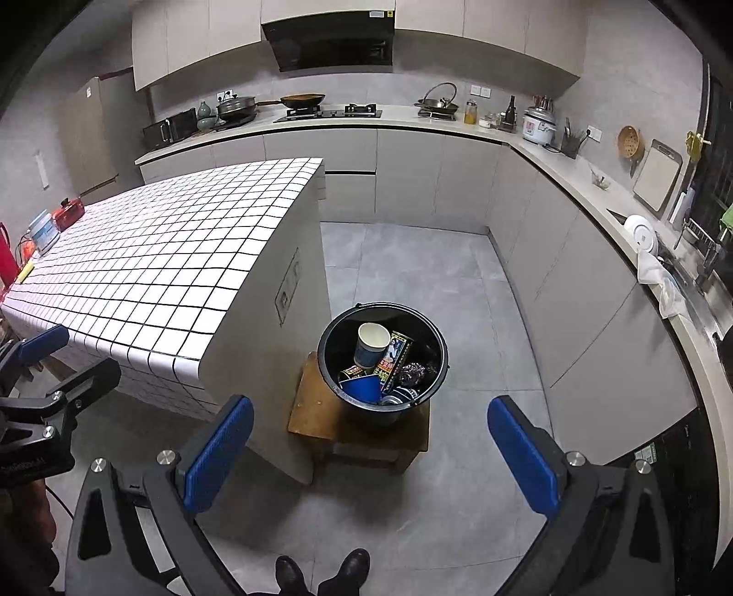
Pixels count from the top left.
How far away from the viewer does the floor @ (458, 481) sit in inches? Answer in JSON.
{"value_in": 36.3}
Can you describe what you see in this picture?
A kitchen with pale cabinets and a grid-patterned island, where a black bucket holding several items sits on a wooden stool in front of the gripper.
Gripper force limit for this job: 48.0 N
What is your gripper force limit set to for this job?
48.0 N
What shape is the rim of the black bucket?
Round
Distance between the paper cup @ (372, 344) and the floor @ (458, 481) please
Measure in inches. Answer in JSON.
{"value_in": 29.9}
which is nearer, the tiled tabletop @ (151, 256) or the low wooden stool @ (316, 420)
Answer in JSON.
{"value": "tiled tabletop"}
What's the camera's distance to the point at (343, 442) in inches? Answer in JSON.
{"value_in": 25.0}
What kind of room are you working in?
You are in a kitchen.
